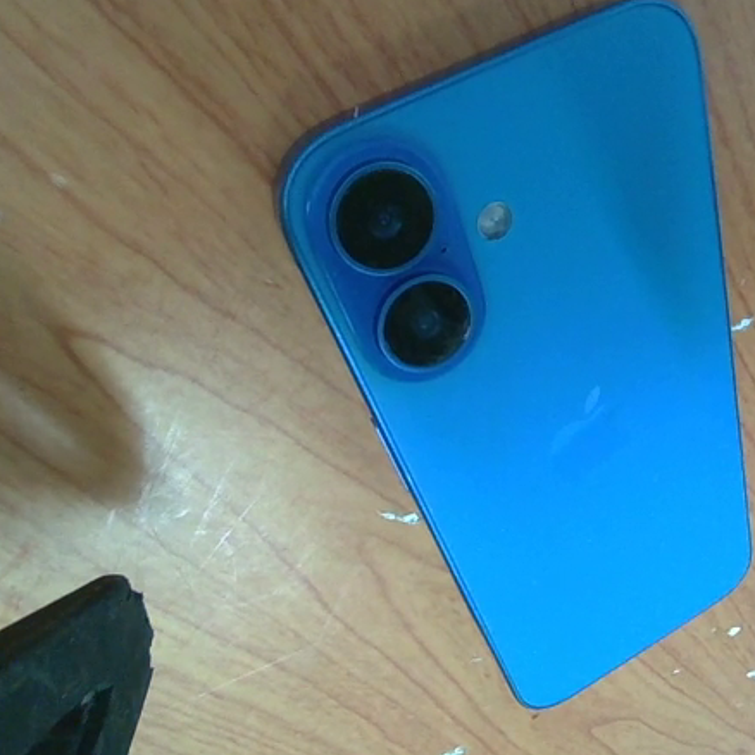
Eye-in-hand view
How far does the TCP still need to travel forward to reach the level of the blue phone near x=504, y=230 (millimetres)? Digits only.
=> 33
in gripper frame, up/down to the blue phone (millimetres)?
=> 47 up
